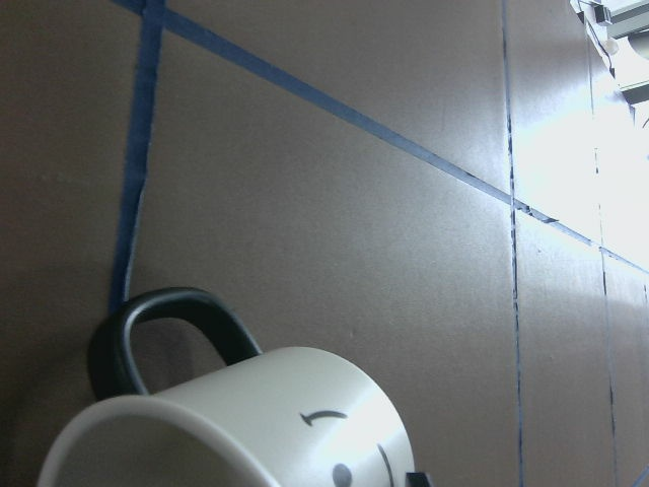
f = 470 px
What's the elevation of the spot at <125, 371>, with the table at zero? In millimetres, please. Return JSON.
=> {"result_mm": 35}
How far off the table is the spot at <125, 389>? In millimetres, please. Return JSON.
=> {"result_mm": 38}
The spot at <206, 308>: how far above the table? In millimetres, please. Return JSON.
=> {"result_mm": 15}
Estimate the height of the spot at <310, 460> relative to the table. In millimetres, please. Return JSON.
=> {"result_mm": 97}
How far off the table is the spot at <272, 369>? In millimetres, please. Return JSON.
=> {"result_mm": 71}
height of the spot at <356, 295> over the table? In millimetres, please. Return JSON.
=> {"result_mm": 0}
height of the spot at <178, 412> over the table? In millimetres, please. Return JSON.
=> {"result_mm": 79}
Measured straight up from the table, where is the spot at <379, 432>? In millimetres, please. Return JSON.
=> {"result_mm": 90}
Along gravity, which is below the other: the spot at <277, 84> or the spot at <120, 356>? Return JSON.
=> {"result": "spot at <277, 84>"}
